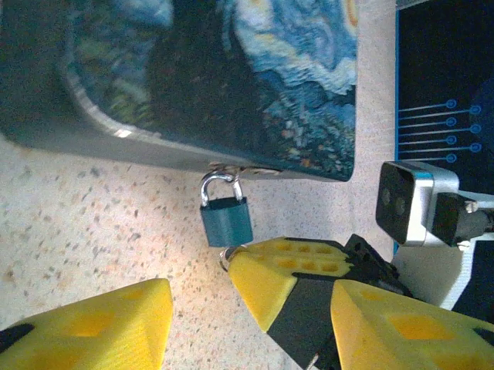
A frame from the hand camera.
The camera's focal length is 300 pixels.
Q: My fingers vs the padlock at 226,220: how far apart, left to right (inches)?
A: left by 0.5 in
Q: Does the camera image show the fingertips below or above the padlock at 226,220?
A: below
